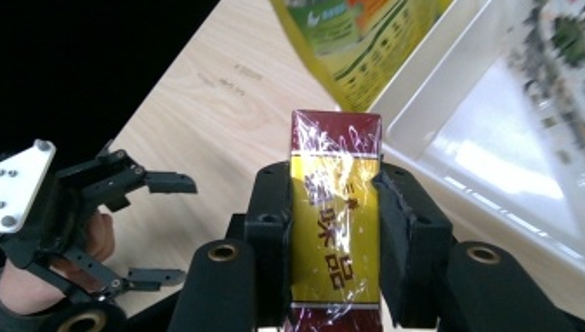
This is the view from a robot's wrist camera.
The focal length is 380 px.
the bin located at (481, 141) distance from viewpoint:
281 mm
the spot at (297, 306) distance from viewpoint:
92 mm
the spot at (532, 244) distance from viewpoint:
242 mm
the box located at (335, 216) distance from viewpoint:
95 mm
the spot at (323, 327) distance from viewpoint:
90 mm
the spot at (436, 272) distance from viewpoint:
72 mm
